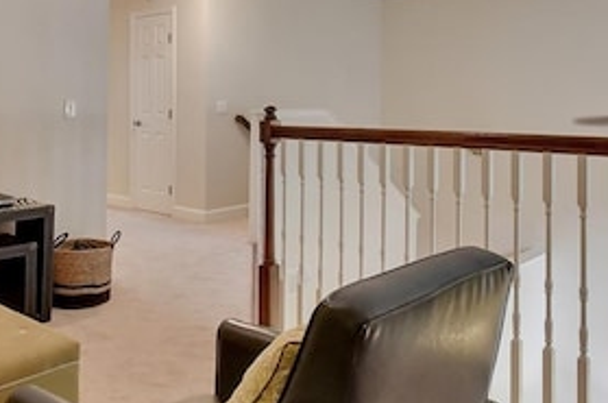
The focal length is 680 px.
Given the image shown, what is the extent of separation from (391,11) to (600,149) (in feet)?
19.4

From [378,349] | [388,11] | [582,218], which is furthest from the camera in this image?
[388,11]

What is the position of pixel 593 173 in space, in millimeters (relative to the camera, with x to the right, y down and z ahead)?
(2029, -203, 4779)

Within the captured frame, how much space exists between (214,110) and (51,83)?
91.1 inches

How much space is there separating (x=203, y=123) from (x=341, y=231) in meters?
3.45

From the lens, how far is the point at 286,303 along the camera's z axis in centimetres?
333

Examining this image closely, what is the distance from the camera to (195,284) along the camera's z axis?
436cm

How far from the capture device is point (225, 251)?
5208 mm

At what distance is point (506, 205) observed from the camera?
18.3 ft

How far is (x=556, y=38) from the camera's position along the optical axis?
20.4 ft

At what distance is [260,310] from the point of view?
3.30m

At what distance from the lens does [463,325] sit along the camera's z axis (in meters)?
1.16

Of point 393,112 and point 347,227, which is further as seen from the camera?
point 393,112

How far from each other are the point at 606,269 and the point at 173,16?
4303 millimetres

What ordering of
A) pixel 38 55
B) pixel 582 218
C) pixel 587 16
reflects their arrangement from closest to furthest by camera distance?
pixel 582 218, pixel 38 55, pixel 587 16

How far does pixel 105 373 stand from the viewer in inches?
116

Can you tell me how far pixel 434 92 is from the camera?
7215 millimetres

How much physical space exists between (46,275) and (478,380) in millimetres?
2830

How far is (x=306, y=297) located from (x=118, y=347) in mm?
926

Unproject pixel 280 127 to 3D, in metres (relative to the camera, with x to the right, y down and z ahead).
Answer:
(-0.11, -0.35, 3.16)

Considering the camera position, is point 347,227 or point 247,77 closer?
point 347,227

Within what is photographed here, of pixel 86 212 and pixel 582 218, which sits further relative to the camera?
pixel 86 212

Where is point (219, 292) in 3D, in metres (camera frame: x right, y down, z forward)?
(-0.52, 0.56, 4.18)
